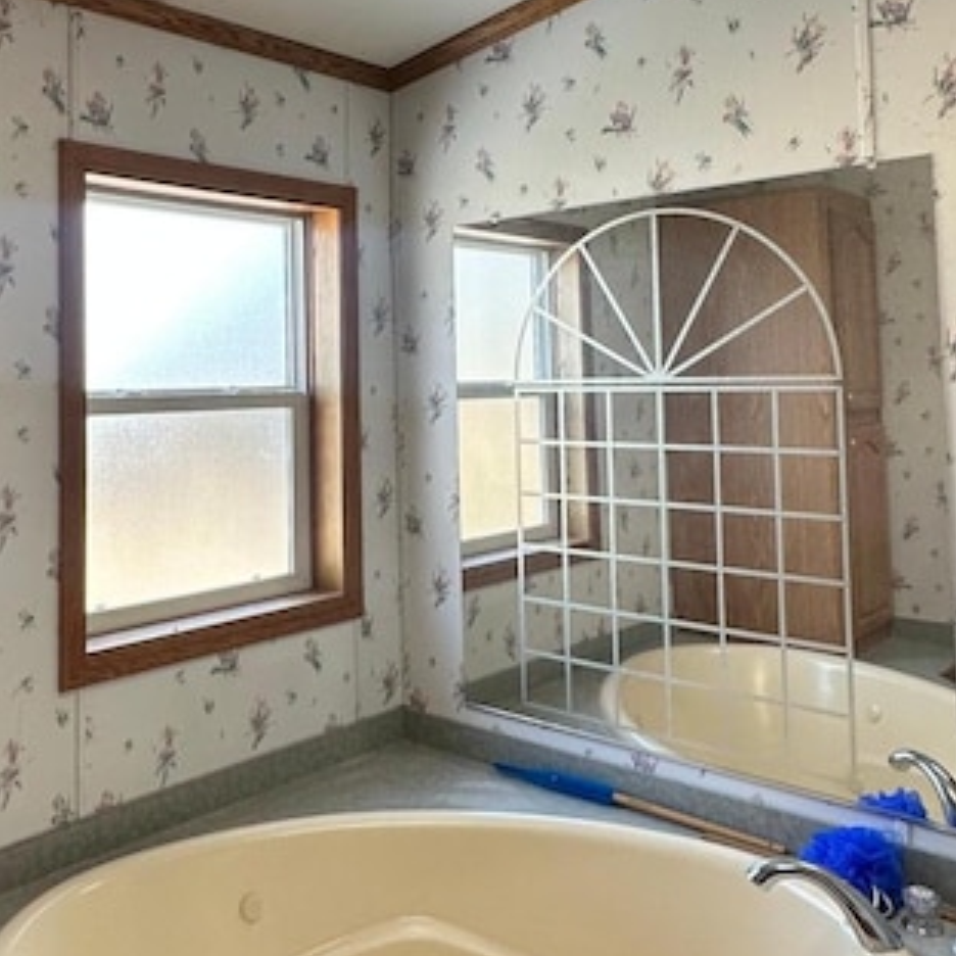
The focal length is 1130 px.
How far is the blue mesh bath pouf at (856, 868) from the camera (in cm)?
182.0
